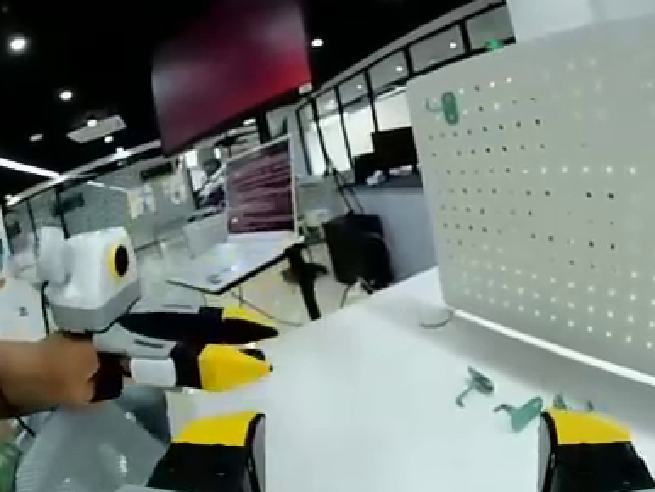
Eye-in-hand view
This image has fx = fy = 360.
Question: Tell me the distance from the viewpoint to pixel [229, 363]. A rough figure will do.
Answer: around 9 inches

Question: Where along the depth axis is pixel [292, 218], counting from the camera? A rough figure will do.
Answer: around 32 inches

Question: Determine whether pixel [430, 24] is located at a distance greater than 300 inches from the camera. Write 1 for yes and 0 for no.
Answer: 0

